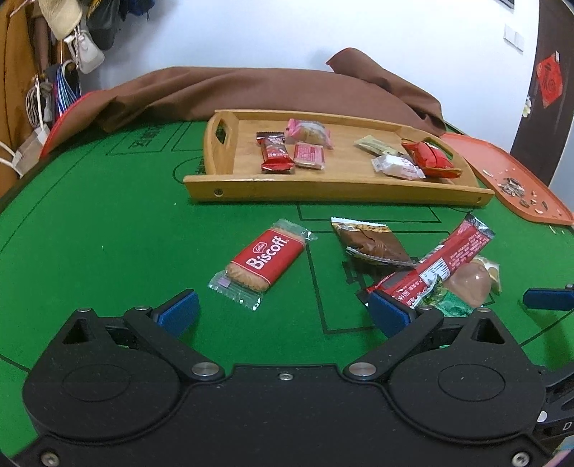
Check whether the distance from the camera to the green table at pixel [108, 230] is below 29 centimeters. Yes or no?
Yes
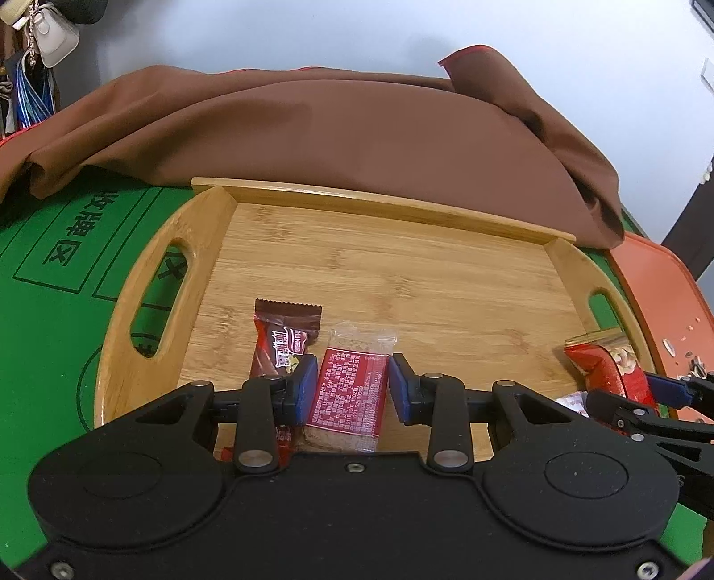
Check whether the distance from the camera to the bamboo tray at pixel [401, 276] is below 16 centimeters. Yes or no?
No
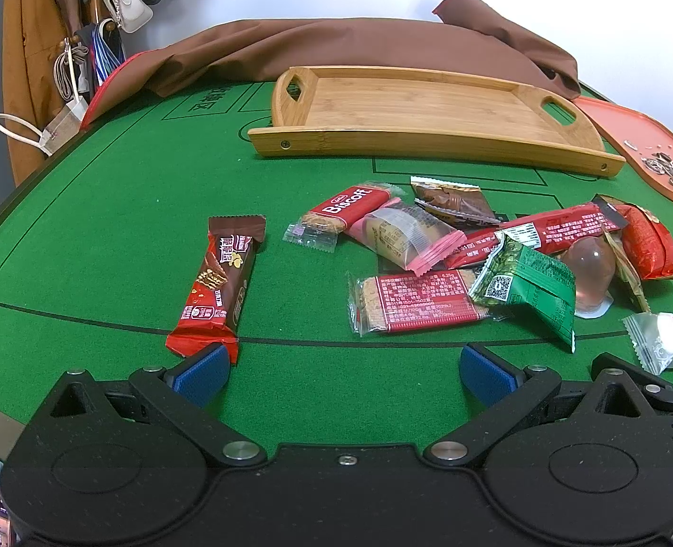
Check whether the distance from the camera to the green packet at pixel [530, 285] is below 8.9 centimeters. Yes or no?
No
